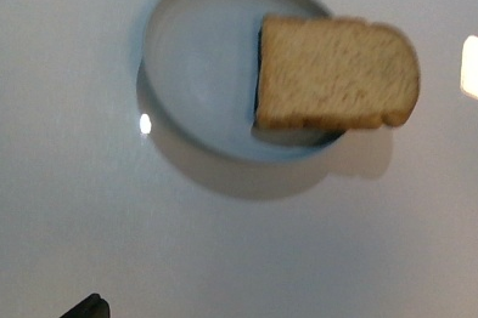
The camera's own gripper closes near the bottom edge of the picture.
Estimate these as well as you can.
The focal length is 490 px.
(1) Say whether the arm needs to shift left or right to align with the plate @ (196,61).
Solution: left
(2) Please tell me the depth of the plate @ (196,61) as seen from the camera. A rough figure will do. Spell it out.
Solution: forty-two centimetres
